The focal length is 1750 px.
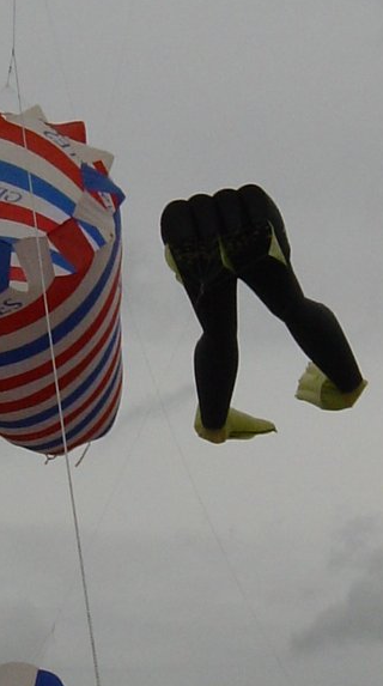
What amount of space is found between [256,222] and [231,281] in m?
0.70

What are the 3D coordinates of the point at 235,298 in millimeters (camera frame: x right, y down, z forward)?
(314, -319, 12668)

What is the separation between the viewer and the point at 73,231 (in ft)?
48.5

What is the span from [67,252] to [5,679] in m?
3.60

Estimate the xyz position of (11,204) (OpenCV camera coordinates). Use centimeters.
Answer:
(-152, -117, 1475)

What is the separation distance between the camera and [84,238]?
48.6 feet

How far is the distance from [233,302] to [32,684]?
3.30 metres

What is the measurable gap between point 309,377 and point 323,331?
88 centimetres

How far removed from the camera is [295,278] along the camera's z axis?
41.3 ft

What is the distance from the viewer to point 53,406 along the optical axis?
1524 cm

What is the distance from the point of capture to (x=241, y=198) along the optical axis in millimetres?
11967

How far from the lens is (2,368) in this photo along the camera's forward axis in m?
14.9

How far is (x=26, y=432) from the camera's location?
15565 mm

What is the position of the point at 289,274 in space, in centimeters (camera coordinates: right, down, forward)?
(69, -48, 1243)

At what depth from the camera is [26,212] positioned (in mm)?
14744

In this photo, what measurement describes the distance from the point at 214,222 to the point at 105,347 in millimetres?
3979

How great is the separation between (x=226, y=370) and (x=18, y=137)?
135 inches

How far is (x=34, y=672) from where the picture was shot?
44.1ft
